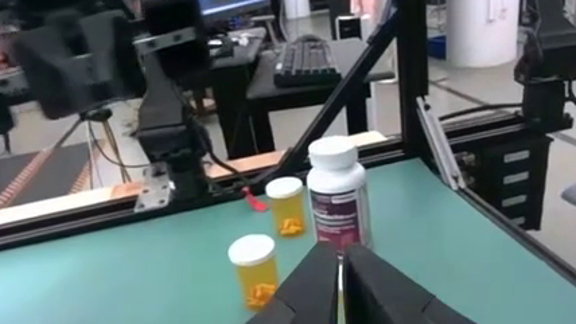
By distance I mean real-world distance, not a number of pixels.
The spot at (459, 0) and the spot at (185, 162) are 399.1 cm apart.
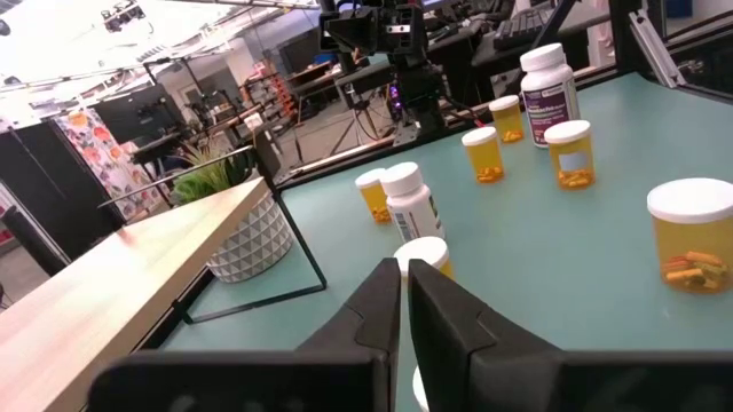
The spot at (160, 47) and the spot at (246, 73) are 90.2 cm apart.
